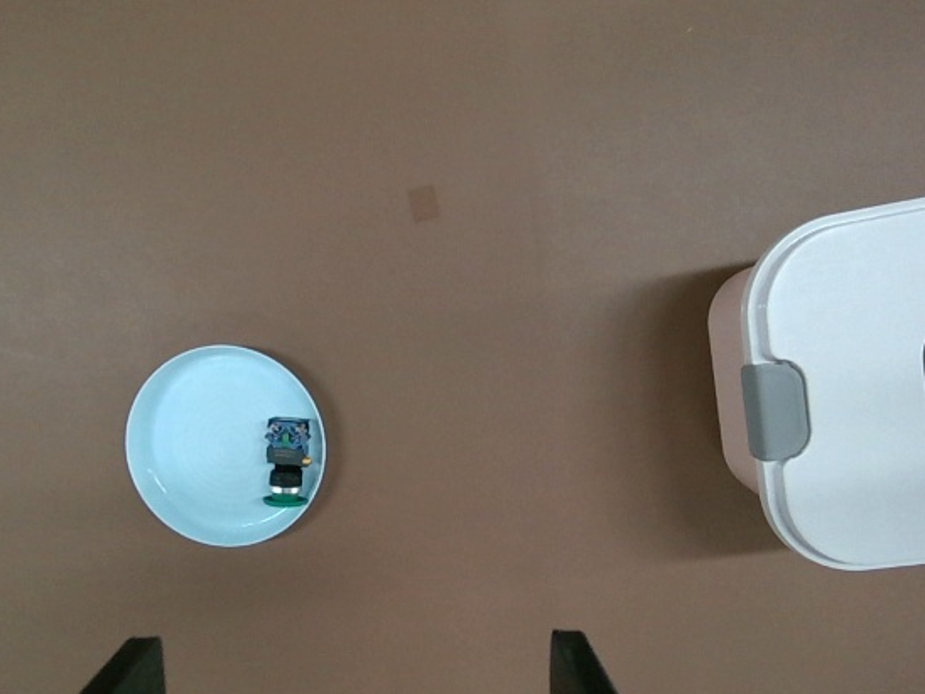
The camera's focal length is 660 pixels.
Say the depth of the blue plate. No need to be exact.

Around 24 inches

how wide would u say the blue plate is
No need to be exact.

Around 7 inches

